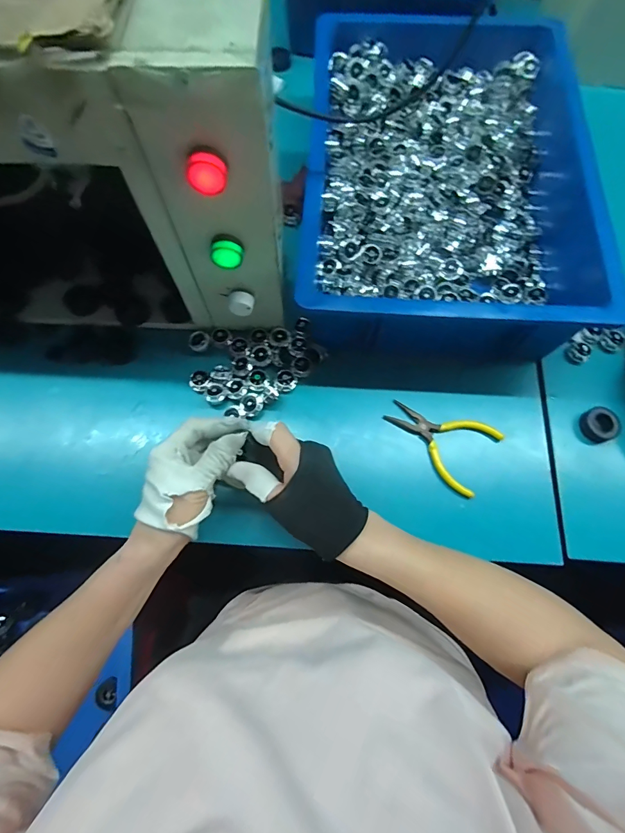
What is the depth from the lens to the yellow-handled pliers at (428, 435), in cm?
44.4
